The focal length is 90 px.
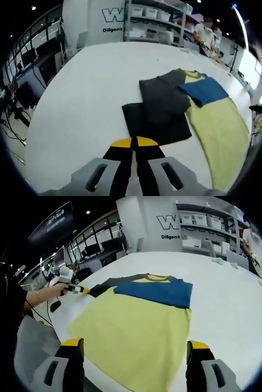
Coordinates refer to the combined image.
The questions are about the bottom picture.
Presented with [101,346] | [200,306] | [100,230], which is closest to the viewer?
[101,346]

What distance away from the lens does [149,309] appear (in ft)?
0.86

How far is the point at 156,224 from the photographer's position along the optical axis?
1.93 meters

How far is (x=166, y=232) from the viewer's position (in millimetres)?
1968

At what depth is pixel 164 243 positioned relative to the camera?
219.0 cm

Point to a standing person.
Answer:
(254, 240)

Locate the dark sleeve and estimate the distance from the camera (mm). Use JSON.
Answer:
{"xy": [113, 281], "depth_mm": 467}

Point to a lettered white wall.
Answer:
(171, 223)

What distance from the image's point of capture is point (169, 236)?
6.553 feet

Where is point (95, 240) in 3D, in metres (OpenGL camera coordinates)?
(-1.797, 2.686, -3.692)

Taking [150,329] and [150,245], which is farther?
[150,245]

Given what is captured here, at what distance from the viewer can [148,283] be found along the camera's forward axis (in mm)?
373

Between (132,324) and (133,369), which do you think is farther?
(132,324)

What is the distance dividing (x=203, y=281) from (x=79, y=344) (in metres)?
0.47

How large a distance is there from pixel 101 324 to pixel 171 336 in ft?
0.64

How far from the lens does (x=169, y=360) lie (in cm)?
13.0

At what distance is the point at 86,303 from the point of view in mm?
370

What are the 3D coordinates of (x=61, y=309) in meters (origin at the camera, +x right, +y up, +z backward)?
(-0.386, -0.079, -0.388)

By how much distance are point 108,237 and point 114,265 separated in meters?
3.47

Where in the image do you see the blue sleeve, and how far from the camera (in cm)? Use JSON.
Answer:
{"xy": [156, 291], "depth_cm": 31.4}

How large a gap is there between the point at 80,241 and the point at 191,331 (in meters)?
5.94

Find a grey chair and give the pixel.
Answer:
(32,342)
